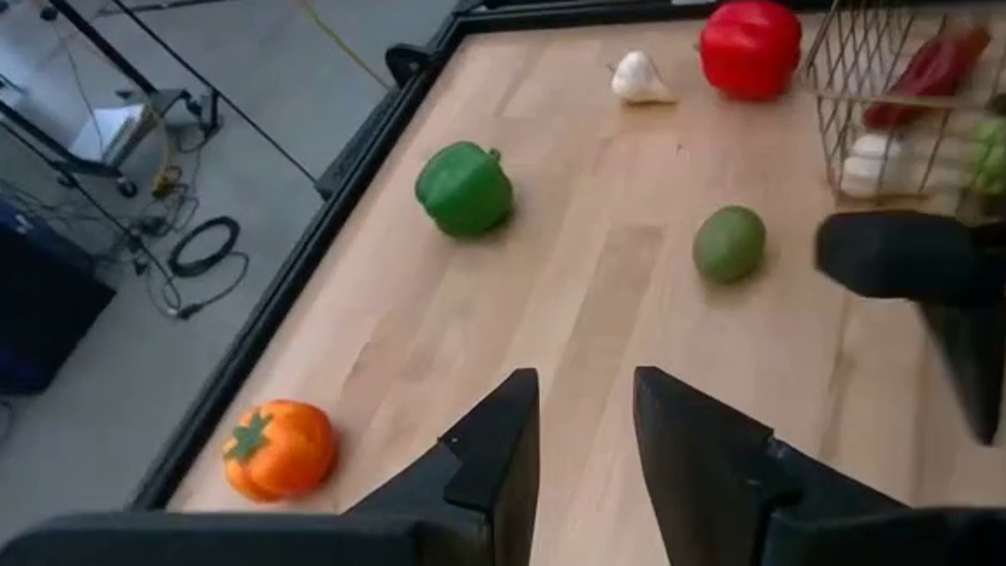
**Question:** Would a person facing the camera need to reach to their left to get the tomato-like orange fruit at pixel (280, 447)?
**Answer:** No.

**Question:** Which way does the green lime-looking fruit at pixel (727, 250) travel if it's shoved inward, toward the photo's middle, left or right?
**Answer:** Left.

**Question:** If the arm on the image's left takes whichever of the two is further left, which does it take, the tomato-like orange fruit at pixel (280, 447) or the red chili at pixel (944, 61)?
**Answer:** The tomato-like orange fruit.

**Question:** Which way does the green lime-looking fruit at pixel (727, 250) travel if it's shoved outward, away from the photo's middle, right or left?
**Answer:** Right.

